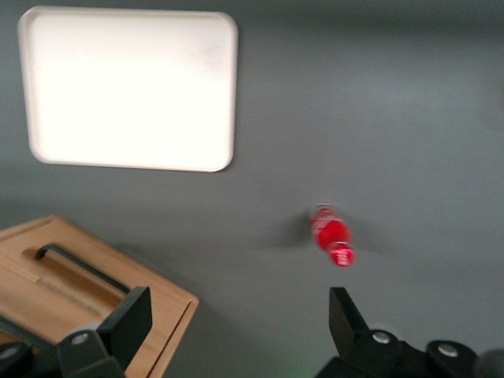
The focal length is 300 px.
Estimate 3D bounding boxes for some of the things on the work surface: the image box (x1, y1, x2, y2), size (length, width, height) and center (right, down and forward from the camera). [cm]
1. red bottle: [309, 204, 354, 267]; [4.7, 4.2, 19.4]; [12.1, 5.9, 48.1] cm

